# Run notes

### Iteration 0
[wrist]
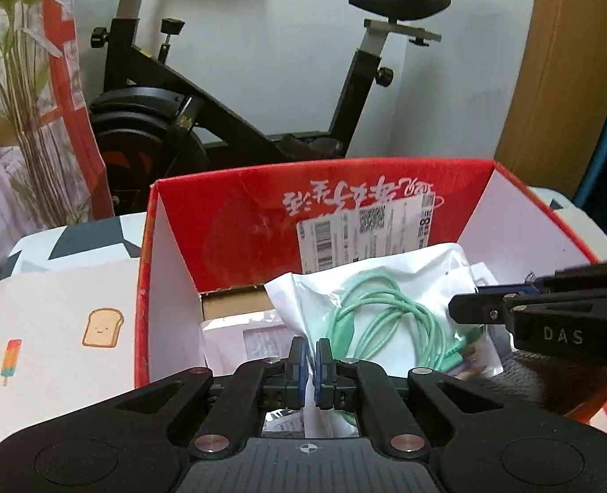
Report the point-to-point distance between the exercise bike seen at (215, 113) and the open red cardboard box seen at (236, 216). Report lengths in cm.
60.7 cm
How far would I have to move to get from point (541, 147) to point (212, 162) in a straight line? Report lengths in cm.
79.9 cm

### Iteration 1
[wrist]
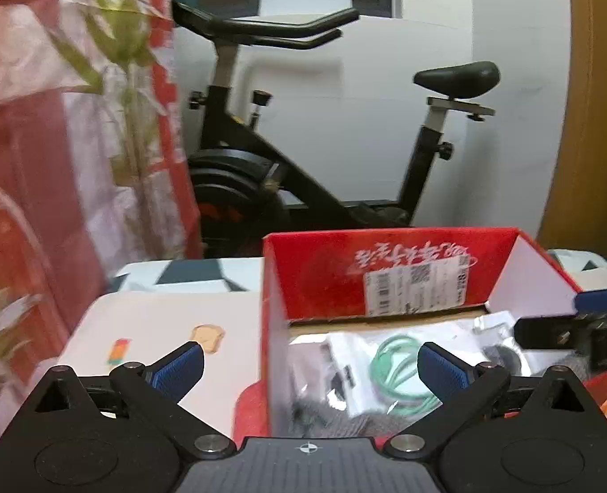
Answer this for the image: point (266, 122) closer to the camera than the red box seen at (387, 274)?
No
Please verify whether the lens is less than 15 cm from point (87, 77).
No
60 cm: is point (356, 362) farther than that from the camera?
No
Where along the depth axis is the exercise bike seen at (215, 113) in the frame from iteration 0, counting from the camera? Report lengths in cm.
74.3 cm
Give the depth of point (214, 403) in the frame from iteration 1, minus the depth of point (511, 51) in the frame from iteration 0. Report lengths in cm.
-22.0 cm
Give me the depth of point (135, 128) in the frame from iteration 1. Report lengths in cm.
53.0 cm
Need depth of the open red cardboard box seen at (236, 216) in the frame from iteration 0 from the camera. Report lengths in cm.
24.2 cm
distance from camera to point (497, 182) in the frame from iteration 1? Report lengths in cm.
90.0 cm
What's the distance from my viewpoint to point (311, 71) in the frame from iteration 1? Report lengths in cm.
100.8 cm
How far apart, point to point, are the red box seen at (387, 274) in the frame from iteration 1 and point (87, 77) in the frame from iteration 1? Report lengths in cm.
49.9 cm
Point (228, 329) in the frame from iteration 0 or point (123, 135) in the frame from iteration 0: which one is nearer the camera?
Point (228, 329) in the frame from iteration 0
